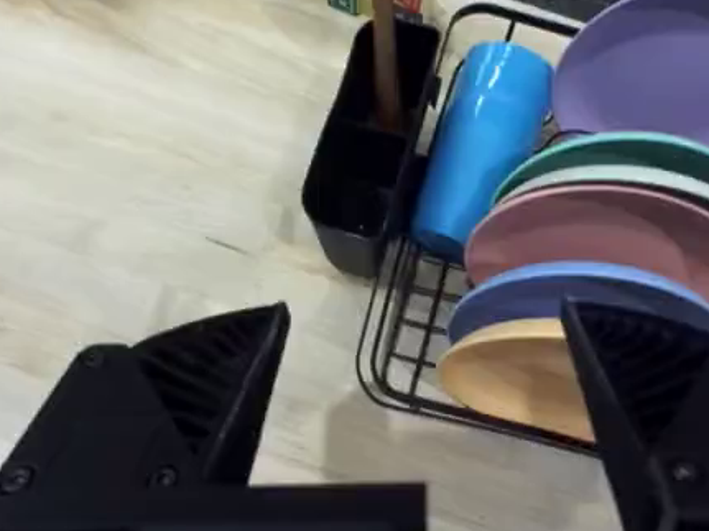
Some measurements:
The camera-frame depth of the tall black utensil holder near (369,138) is 402 millimeters.
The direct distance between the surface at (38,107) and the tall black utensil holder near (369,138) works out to 295 millimeters.
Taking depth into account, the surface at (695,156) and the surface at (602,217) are 67 millimeters apart.
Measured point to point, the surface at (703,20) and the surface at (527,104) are 124 millimeters apart.
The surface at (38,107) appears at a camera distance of 520 millimeters.
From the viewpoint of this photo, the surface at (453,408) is 427 millimeters away.
